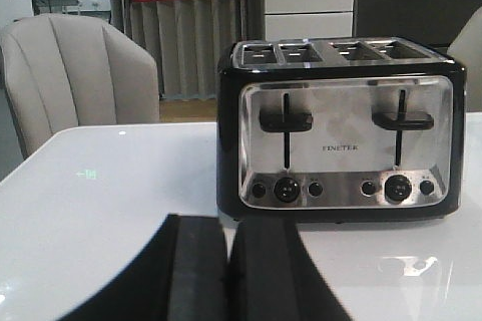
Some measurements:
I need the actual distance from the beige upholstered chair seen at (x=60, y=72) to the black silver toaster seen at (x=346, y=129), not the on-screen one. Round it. 1.25 m
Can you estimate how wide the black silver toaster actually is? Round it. 0.25 m
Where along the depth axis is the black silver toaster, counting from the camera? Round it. 0.50 m
